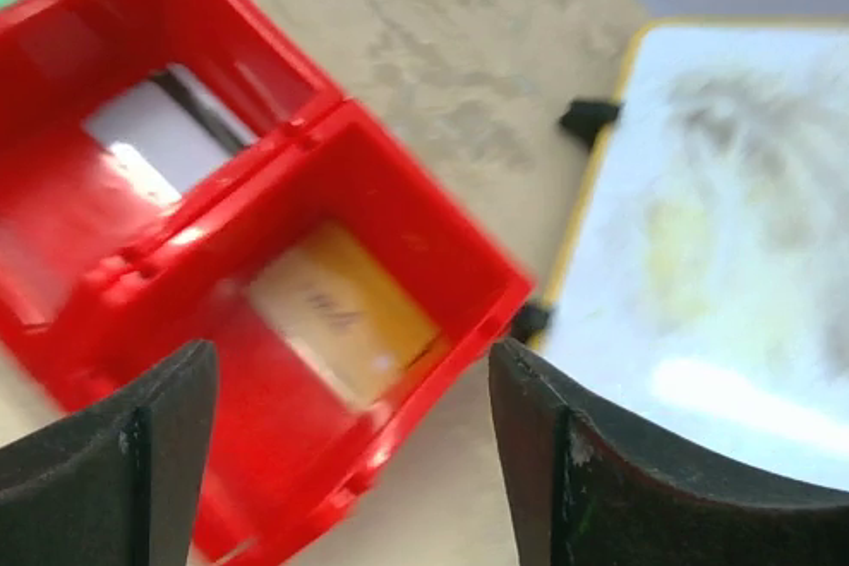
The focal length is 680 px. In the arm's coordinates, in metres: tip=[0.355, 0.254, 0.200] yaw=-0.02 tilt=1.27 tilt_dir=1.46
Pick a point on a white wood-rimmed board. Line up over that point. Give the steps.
White wood-rimmed board: pixel (721, 290)
Where the gripper would land: (248, 453)
Gap right in the image ≈ 0.222 m
Gap up in the image ≈ 0.077 m
Image right, in the arm's axes = (cos(yaw), sin(yaw)) = (cos(-0.02), sin(-0.02)) = (1.000, -0.020)
Image up, in the arm's axes = (-sin(yaw), cos(yaw)) = (0.020, 1.000)
Move = gap right × image right + gap up × image up = 0.222 × (1.000, -0.020) + 0.077 × (0.020, 1.000) = (0.224, 0.073) m
Target = tip + move = (0.355, 0.254) + (0.224, 0.073) = (0.579, 0.327) m
Length of the move = √(0.224² + 0.073²) = 0.236 m
Lined up to begin with (within 0.02 m)? 0.236 ≥ 0.02, so no
